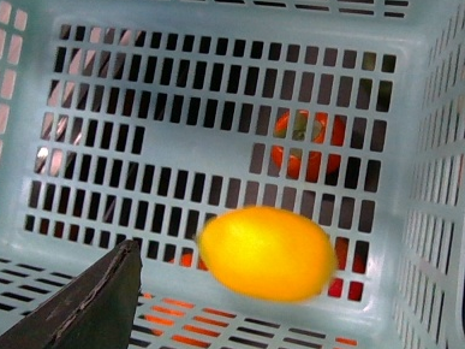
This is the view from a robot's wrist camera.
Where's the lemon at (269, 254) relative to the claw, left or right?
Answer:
Should be left.
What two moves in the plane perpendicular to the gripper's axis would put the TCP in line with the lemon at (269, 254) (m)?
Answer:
The gripper should go 0.022 m left and 0.125 m down.
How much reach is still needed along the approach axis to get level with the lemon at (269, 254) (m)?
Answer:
Roughly 0.140 m ahead of the tips.
